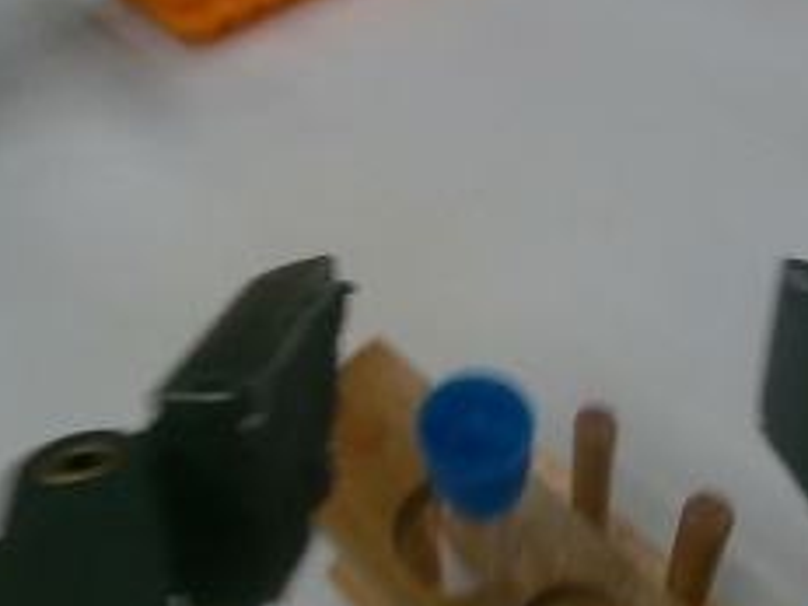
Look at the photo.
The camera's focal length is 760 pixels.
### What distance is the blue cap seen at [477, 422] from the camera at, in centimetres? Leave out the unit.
10.3

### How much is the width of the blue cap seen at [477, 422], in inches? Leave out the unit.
0.6

